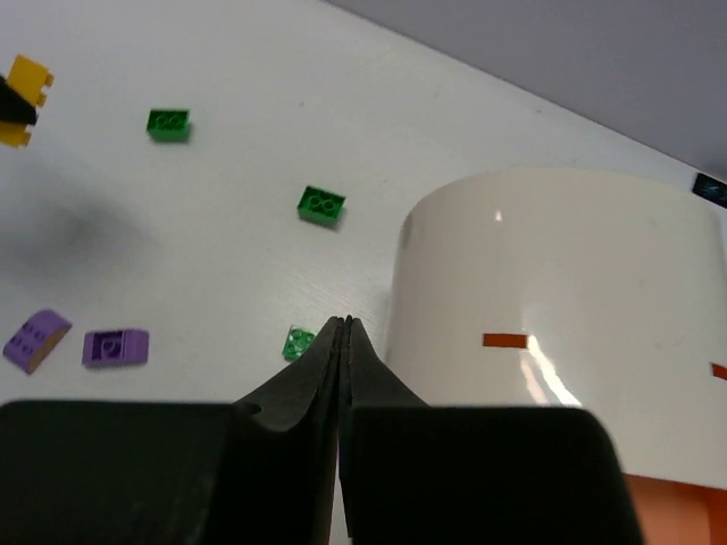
[request] Give your best guess for how wide the purple lego seen at (43, 329) is.
[reply] about 3.7 centimetres
[request] What width must the gripper clear to close on the green brick seen at (319, 207)?
[reply] about 4.8 centimetres
[request] How far into the scene is the purple lego seen at (43, 329), counting from the camera?
[reply] about 44.9 centimetres
[request] How far does the camera sit from the green brick seen at (319, 207)?
[reply] about 50.1 centimetres
[request] Between the purple lego seen at (43, 329) and the green brick seen at (319, 207), how far is it?
[reply] about 31.2 centimetres
